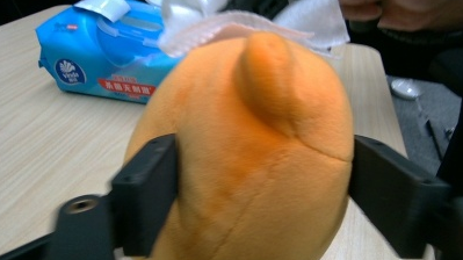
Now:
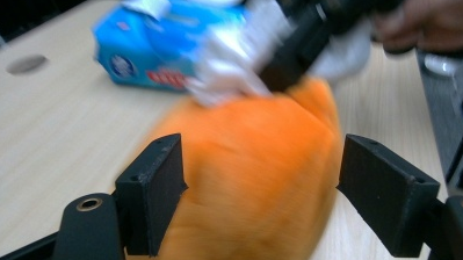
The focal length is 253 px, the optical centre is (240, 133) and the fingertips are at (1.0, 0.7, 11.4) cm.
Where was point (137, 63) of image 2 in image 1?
[87, 69]
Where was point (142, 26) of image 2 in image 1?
[94, 27]
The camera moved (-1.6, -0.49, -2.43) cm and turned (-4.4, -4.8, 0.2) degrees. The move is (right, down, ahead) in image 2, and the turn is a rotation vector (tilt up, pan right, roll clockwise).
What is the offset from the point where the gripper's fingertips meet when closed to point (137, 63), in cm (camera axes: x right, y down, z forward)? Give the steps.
In image 1: (87, 69)
Lens distortion: small
Without the rotation = (87, 69) rotated by (4.4, 4.8, -0.2) degrees = (111, 52)
Shift in x = 111 - 137 = -26 px
Pixels from centre = 111 - 240 = -129 px
Depth = (focal length * move right - pixels from centre * move ahead) / shift = (253 * (-1.6) - (-129) * (-2.43)) / (-26) = (-404.8 - 313.47) / (-26) = -718.27 / (-26) = 27.6 cm
Right of the camera = (x - centre x) * depth / focal length = (137 - 240) * 27.6 / 253 = -11.2 cm
Down from the camera = (y - centre y) * depth / focal length = (63 - 133) * 27.6 / 253 = -7.6 cm
Offset = (right, down, depth) - fingertips = (-11.2, -7.6, 27.6) - (1.0, 0.7, 11.4) = (-12.2, -8.3, 16.2) cm
Is that point where the fingertips would close? no
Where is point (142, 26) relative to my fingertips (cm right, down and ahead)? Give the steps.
In image 1: (94, 27)
Lens distortion: small
Without the rotation = (94, 27) rotated by (4.4, 4.8, -0.2) degrees = (116, 9)
Shift in x = 116 - 142 = -26 px
Pixels from centre = 116 - 240 = -124 px
Depth = (focal length * move right - pixels from centre * move ahead) / shift = (253 * (-1.6) - (-124) * (-2.43)) / (-26) = (-404.8 - 301.32) / (-26) = -706.12 / (-26) = 27.2 cm
Right of the camera: about -10.6 cm
Down from the camera: about -11.7 cm
Offset = (right, down, depth) - fingertips = (-10.6, -11.7, 27.2) - (1.0, 0.7, 11.4) = (-11.6, -12.4, 15.8) cm
Is that point where the fingertips would close? no
